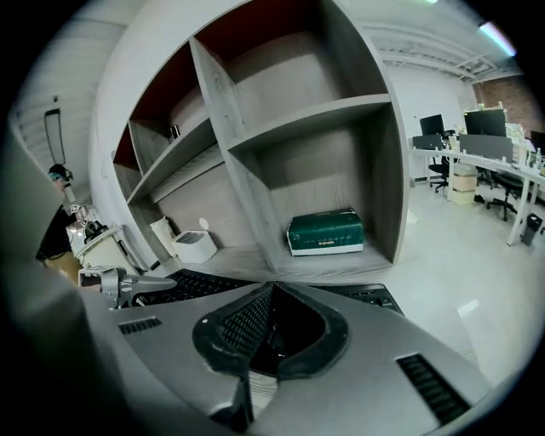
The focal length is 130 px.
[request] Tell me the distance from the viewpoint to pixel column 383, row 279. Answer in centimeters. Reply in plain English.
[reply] Pixel column 383, row 279 appears at a camera distance of 17.1 cm.
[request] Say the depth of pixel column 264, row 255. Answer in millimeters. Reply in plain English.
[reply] From where the picture was taken, pixel column 264, row 255 is about 259 mm away.
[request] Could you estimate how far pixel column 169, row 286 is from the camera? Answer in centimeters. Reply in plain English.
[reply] The z-distance from the camera to pixel column 169, row 286 is 17.8 cm.
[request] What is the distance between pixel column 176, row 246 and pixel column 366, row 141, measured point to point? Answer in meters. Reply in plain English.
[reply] The vector from pixel column 176, row 246 to pixel column 366, row 141 has a length of 0.667 m.
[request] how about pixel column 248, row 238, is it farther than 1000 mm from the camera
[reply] No
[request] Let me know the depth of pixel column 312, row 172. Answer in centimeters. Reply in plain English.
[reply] From the lens, pixel column 312, row 172 is about 27.9 cm away.
